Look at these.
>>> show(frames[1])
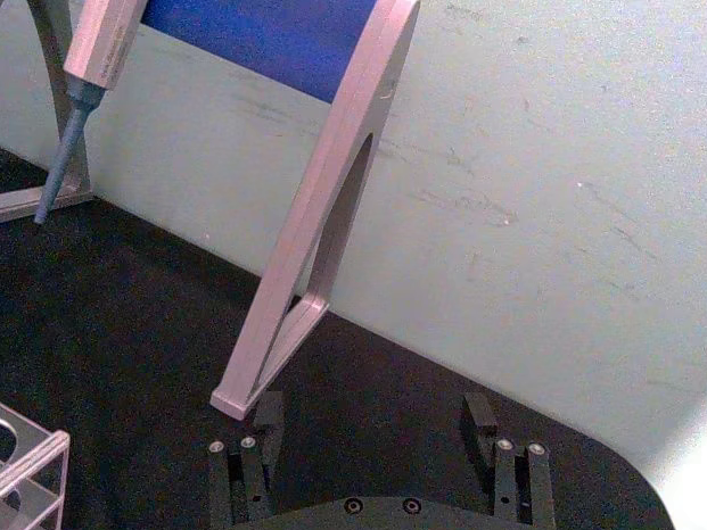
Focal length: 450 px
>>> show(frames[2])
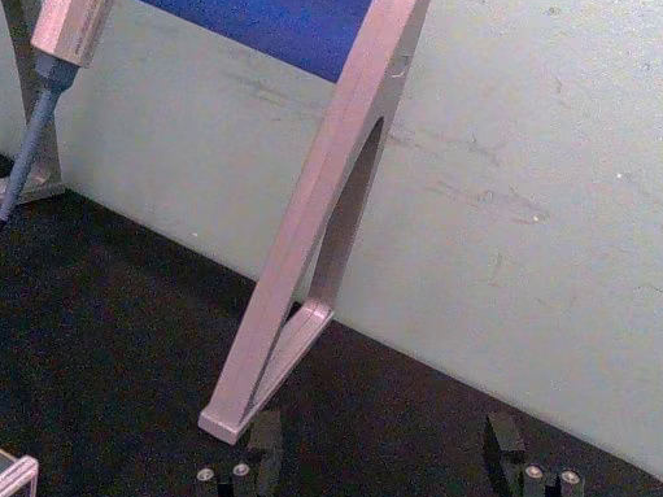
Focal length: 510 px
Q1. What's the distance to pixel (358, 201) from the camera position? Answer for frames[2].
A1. 14.1 inches.

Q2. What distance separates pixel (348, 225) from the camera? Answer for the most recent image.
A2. 14.7 inches.

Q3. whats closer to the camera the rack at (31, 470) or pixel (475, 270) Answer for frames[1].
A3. The rack at (31, 470).

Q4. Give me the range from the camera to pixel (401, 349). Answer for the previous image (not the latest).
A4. 17.0 inches.

